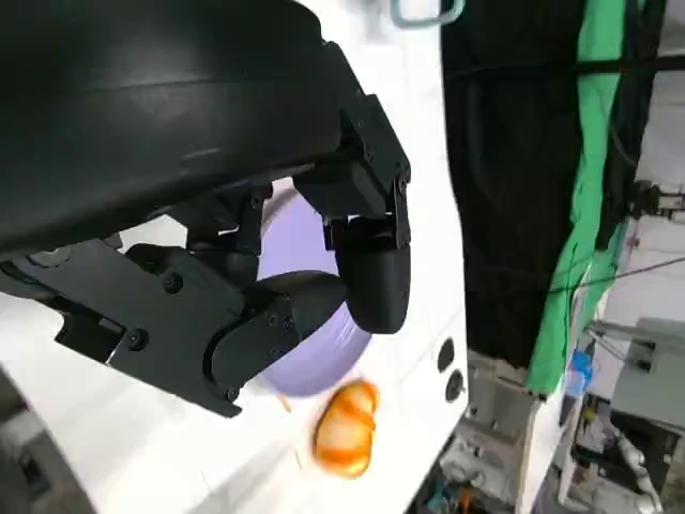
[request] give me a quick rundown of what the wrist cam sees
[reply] A black gripper is over a white table with a purple plate and an orange and cream bread-like item on it. Black and green fabric hangs beyond the table, with a cluttered workspace in the background.
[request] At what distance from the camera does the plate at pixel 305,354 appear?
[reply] Approx. 15.3 inches
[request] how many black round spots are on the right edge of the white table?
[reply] There are two black round spots there.
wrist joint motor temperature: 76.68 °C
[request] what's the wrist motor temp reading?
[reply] 76.68 °C
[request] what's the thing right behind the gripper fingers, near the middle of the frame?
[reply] It's a light purple plate or shallow dish.
